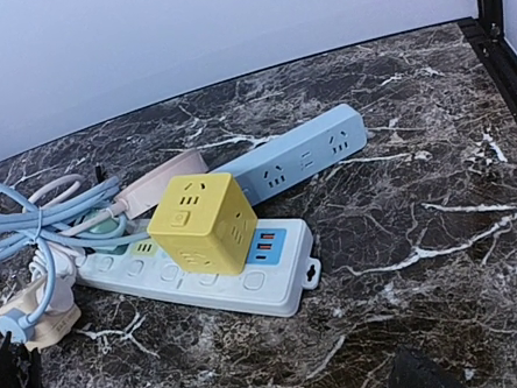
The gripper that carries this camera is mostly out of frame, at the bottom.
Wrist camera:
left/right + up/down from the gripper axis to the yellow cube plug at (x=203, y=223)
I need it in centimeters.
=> 1.5 centimeters to the left, then 6.7 centimeters down
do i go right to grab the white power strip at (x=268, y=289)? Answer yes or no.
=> Yes
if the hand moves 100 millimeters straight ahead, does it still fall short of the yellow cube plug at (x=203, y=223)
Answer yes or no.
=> Yes
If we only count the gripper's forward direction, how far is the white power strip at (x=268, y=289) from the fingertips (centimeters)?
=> 16.5 centimeters
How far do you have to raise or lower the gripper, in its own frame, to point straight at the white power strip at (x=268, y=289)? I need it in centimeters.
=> 11.8 centimeters down
